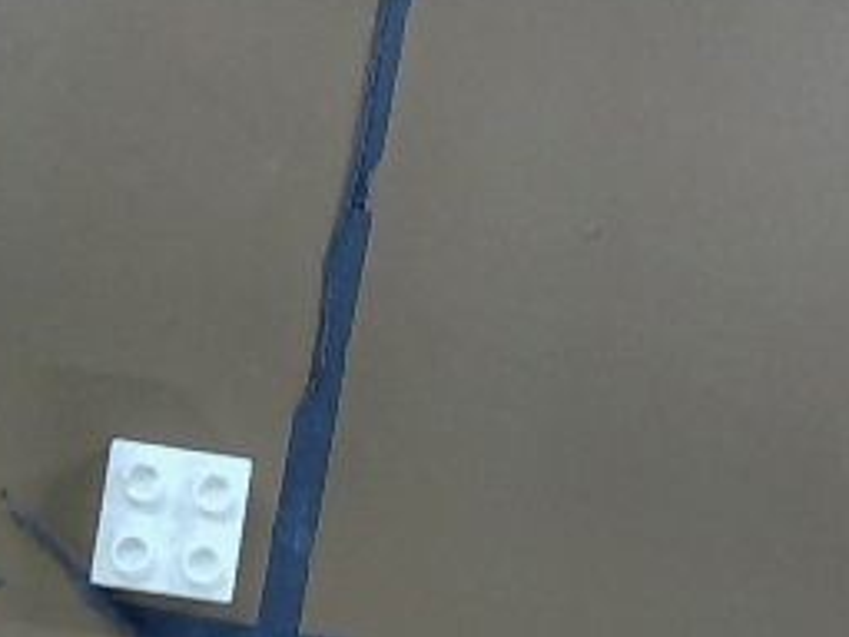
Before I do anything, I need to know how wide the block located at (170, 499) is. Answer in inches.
1.2

